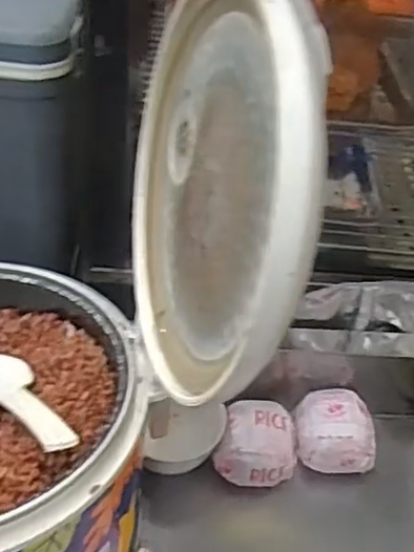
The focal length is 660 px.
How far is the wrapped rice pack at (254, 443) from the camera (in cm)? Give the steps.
Edges: (254, 399), (254, 487)
Actual span ≈ 8.5 cm
Apparent span = 487 - 399 = 88 px
Depth = focal length * actual span / apparent span = 660 * 8.5 / 88 = 63.8 cm
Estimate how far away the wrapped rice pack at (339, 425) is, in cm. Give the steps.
Edges: (336, 387), (335, 474)
Actual span ≈ 8.6 cm
Apparent span = sqrt((336 - 335)^2 + (474 - 387)^2) = 87 px
Depth = focal length * actual span / apparent span = 660 * 8.6 / 87 = 65.2 cm
